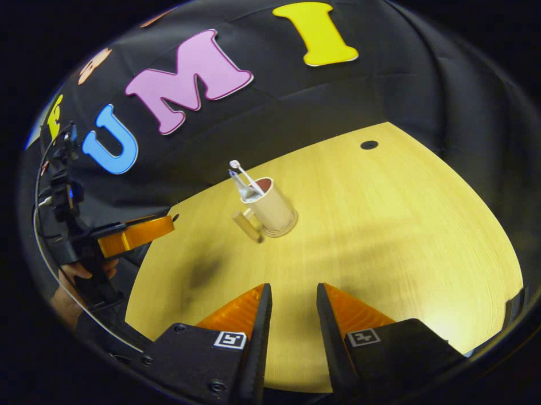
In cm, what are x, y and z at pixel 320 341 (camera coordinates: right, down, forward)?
(6.5, 22.0, 17.8)

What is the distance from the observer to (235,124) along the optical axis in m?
0.536

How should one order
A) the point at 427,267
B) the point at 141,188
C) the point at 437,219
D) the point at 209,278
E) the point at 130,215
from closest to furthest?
1. the point at 427,267
2. the point at 437,219
3. the point at 209,278
4. the point at 141,188
5. the point at 130,215

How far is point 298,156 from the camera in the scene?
600mm

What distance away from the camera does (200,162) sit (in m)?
0.659

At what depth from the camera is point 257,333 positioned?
0.076 m

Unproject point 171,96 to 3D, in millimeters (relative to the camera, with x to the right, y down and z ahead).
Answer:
(-314, -372, 420)

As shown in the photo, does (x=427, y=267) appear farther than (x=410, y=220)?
No

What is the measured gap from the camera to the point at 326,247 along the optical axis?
0.302 meters

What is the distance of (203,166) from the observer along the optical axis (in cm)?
68.1

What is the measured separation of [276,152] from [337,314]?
621 millimetres

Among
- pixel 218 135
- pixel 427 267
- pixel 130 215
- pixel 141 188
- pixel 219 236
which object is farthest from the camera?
pixel 130 215

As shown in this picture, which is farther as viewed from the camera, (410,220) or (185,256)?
(185,256)

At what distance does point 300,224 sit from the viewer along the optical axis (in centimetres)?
37.7

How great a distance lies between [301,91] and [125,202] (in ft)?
3.361

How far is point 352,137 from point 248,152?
14.38 inches

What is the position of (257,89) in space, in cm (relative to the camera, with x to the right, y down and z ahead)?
(-4.6, -37.3, 44.0)

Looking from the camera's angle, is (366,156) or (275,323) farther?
(366,156)

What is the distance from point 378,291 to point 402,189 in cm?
22.6

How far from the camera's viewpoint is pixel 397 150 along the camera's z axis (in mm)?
371

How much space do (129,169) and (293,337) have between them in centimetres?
86.9

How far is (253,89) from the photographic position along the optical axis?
441 millimetres

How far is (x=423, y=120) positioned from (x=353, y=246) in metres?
0.543
